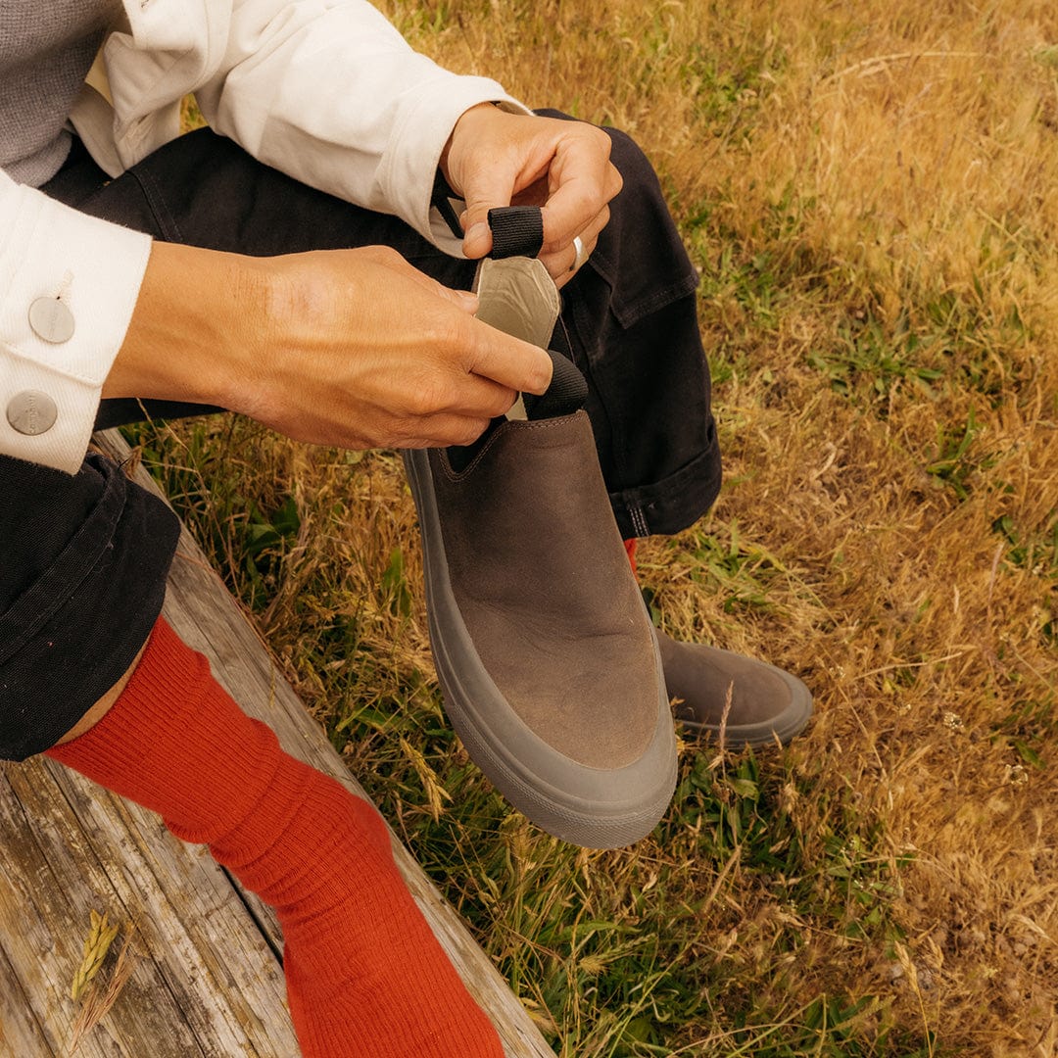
Prompt: What's the 3D distance the grey suede boot near (542, 602) to the jacket cuff near (428, 146)?
[A] 0.227m [B] 0.366m
Response: [A]

Prompt: Which is farther away in this picture, the jacket cuff near (428, 146) or the rolled pant cuff near (670, 499)?
[A] the jacket cuff [B] the rolled pant cuff
Response: [B]

Prompt: Do you know how wide the grey suede boot near (542, 602) is?
[A] 0.067m [B] 0.158m [C] 0.103m
Response: [C]

